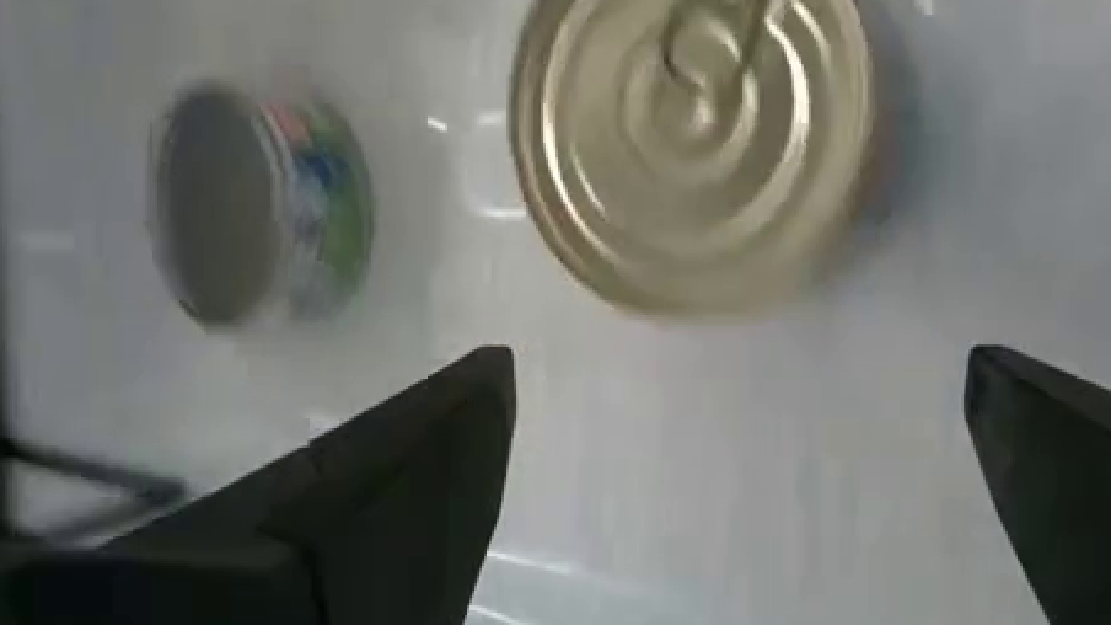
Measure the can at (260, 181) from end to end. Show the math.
Actual span ≈ 7.2 cm
Opposite edges: (260, 99), (260, 321)
Span in the image = 321 - 99 = 222 px
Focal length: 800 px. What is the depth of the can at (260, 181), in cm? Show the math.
Distance from the camera = focal length · actual span / span in the image = 800 · 7.2 / 222 = 25.9 cm
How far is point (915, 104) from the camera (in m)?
0.177
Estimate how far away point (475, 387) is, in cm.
9.1
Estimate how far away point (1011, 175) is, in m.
0.167
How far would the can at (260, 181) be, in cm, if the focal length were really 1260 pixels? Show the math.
Distance from the camera = focal length · actual span / span in the image = 1260 · 7.2 / 222 = 40.9 cm
